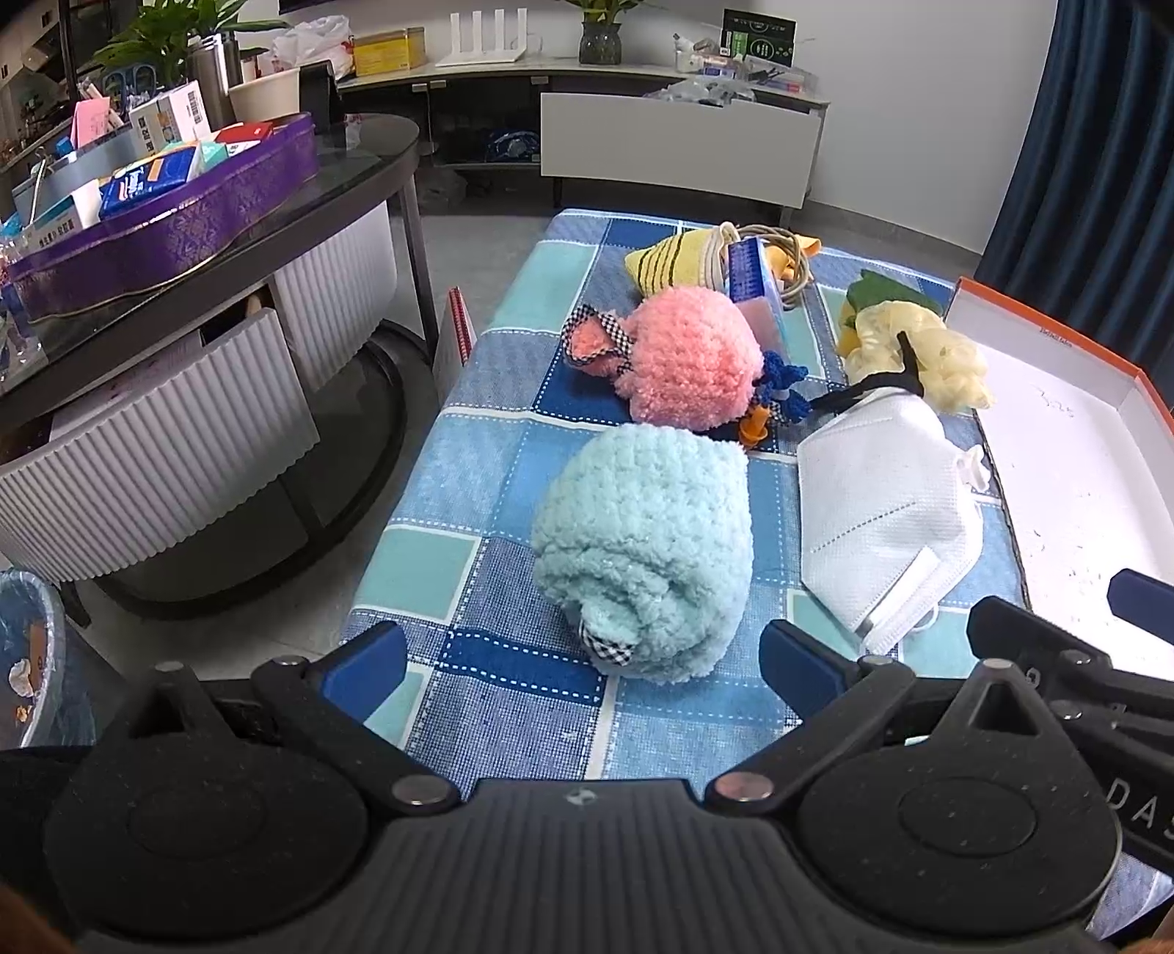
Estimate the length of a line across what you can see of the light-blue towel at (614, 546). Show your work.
Actual span ≈ 6.5 cm
Endpoints: (532, 535), (751, 567)
Span in pixels = √((751 − 532)² + (567 − 535)²) = 221 px
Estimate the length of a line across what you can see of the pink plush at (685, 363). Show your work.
Actual span ≈ 6.6 cm
Endpoints: (634, 312), (739, 418)
Span in pixels = √((739 − 634)² + (418 − 312)²) = 149 px
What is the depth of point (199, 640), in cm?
56.5
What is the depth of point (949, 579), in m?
0.176
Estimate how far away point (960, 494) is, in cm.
17.8
